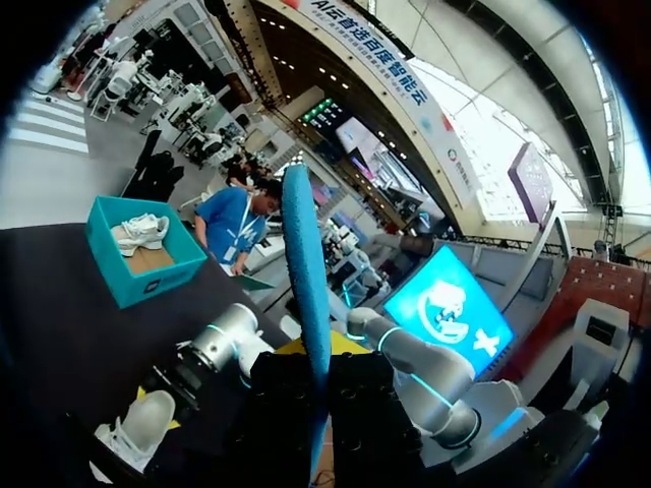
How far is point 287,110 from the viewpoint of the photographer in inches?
240.20

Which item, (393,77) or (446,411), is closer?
(446,411)

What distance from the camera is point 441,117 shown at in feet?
15.419

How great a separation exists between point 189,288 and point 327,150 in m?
6.584

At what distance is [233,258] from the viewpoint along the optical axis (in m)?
1.439

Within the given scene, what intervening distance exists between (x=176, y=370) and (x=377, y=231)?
6463mm

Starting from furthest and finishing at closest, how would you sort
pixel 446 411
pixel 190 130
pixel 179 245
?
pixel 190 130, pixel 179 245, pixel 446 411

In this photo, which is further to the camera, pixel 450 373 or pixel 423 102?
pixel 423 102

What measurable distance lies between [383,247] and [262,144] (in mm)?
5077

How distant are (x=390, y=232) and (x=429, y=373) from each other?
6392mm

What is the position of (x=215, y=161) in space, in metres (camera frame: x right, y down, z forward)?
(-2.985, -2.434, 5.053)

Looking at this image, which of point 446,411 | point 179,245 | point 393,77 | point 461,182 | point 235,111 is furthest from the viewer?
point 235,111

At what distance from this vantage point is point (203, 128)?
4.323 metres

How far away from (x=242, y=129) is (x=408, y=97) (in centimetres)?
528.2

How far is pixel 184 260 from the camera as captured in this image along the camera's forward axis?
706 mm

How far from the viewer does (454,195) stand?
5.316 m

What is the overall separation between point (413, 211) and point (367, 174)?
1.804m

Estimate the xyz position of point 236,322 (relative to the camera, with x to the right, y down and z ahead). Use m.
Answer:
(-0.213, 0.181, 0.477)

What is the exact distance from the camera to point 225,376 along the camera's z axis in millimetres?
524

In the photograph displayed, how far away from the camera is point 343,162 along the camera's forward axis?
20.920 ft

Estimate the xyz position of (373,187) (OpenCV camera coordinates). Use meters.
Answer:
(1.540, -1.879, 6.253)

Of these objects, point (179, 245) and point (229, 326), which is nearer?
point (229, 326)

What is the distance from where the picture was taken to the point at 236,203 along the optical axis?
133.3cm
